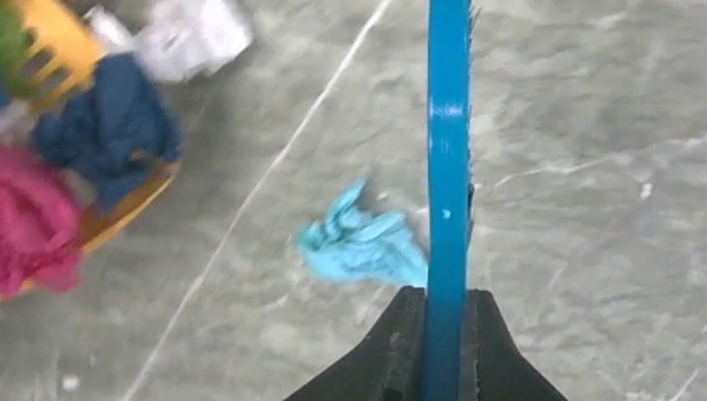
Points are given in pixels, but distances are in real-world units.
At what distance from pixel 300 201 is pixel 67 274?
0.11m

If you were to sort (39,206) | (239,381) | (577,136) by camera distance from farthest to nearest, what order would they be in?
(239,381)
(577,136)
(39,206)

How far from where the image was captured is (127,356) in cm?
36.4

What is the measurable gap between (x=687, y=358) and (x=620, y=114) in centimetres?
13.1

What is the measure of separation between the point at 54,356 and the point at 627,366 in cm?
27.9

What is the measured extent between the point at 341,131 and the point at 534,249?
0.11 meters

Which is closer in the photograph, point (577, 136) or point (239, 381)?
point (577, 136)

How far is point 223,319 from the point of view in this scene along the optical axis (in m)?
0.36

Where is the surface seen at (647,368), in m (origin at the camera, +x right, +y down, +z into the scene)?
(0.151, 0.086, 0.352)

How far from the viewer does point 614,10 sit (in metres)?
0.33

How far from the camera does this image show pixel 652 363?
0.35m

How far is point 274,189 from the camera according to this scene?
35.0cm

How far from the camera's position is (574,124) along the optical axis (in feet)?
1.11

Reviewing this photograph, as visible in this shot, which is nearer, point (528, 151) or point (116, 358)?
point (528, 151)

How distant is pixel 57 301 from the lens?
362 millimetres

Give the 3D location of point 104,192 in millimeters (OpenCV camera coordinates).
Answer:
(-91, -3, 290)

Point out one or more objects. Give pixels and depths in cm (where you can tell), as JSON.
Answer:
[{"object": "teal scrap", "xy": [360, 244], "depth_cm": 32.7}, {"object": "thin blue brush", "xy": [450, 147]}]

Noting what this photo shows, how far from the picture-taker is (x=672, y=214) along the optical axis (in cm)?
34.1
